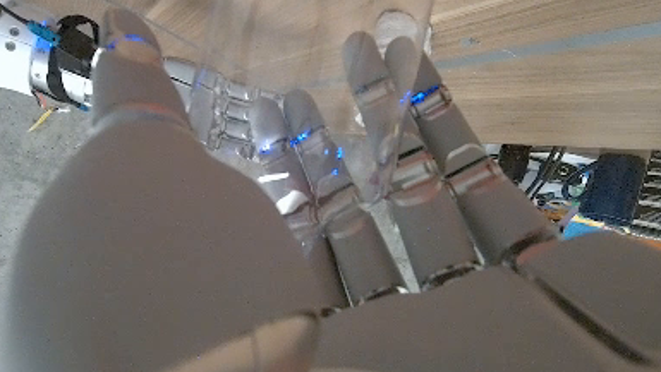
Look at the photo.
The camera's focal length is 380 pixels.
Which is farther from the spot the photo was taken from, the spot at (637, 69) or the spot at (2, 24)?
The spot at (637, 69)
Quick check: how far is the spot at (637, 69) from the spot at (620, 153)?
About 389mm
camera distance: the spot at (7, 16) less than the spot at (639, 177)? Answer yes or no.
Yes
